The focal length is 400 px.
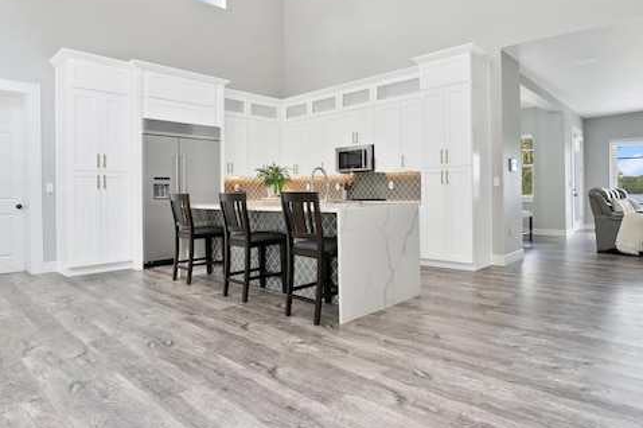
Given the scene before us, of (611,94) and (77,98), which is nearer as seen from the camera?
(77,98)

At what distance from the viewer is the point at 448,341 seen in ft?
8.33

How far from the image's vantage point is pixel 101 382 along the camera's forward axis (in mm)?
2184

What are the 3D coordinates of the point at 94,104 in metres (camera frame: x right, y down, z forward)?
(-2.76, -1.36, 5.29)

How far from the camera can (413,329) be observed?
2.81 metres

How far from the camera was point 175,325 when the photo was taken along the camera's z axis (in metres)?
3.10

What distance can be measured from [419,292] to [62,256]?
442 cm

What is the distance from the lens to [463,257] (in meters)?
4.91

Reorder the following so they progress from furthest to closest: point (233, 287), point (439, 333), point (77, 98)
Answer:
point (77, 98)
point (233, 287)
point (439, 333)

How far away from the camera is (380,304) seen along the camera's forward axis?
3308 millimetres

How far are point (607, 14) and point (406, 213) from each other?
342 cm

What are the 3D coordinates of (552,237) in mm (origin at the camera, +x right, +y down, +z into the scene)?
(4952, 504, 8185)

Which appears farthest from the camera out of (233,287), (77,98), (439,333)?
(77,98)

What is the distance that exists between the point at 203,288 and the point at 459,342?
2.73 m

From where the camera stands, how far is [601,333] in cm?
254

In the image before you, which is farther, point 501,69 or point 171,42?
point 171,42

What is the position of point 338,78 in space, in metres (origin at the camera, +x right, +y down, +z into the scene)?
(0.33, -2.41, 7.15)

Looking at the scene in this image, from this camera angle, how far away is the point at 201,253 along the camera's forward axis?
5232 mm

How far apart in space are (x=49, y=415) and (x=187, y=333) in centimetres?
105

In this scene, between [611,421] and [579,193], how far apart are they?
32.4ft

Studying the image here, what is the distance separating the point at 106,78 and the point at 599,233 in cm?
742

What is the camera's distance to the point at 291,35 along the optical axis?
26.4 feet

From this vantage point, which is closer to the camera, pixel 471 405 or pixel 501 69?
pixel 471 405
